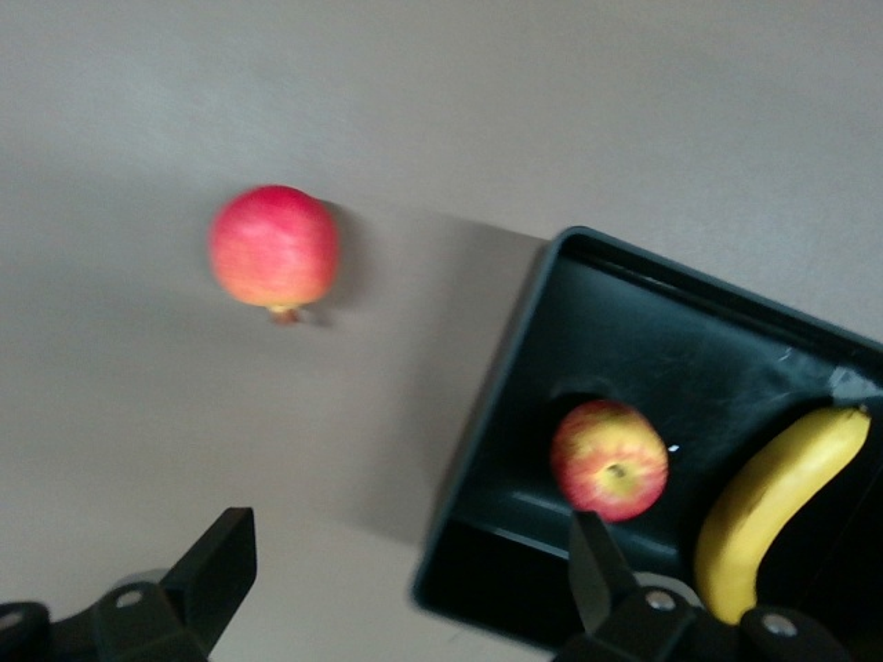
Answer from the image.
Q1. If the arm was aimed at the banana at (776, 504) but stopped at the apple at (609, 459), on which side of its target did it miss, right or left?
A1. left

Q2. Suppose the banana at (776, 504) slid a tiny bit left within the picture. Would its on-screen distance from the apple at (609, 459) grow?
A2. no

